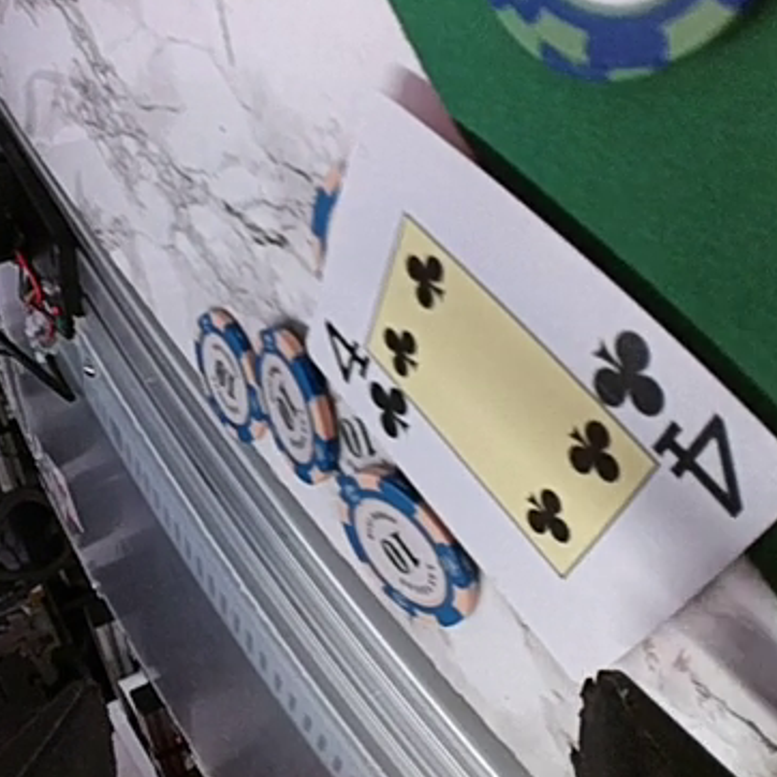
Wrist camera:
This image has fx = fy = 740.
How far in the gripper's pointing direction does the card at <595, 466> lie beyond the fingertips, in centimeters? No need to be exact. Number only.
2
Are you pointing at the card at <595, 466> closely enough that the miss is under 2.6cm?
no
